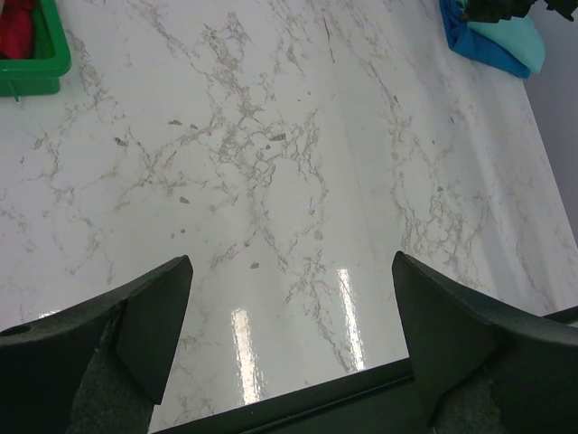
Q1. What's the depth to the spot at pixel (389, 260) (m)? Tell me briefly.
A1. Looks like 0.480 m.

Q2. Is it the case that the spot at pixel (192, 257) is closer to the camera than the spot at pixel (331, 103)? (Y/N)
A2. Y

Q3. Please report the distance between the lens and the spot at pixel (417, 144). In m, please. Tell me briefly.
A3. Roughly 0.567 m from the viewpoint.

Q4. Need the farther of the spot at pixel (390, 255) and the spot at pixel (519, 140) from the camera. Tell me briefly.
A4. The spot at pixel (519, 140) is farther.

